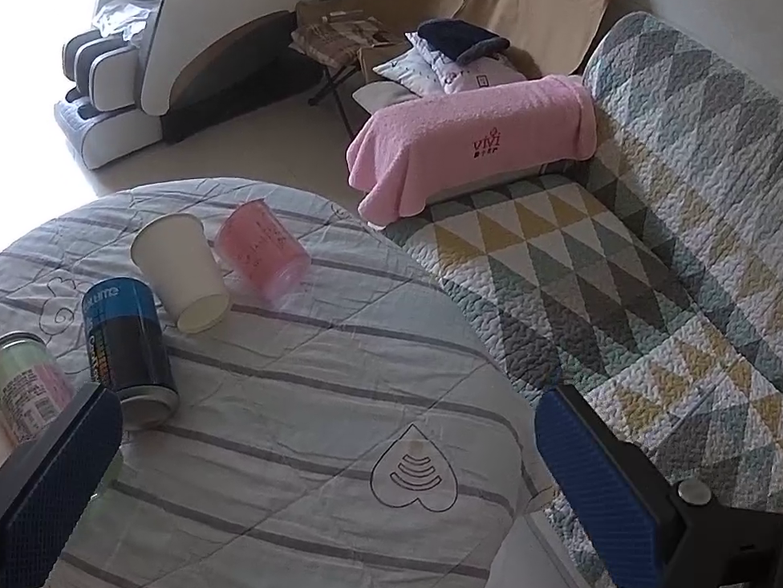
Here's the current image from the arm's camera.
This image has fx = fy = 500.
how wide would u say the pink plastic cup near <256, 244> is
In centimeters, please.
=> 5.8 centimeters
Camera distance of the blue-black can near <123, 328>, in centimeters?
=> 35.4 centimeters
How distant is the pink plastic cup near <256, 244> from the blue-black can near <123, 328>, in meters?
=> 0.136 meters
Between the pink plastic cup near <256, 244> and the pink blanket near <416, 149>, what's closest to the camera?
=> The pink plastic cup
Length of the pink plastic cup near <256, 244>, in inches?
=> 3.4 inches
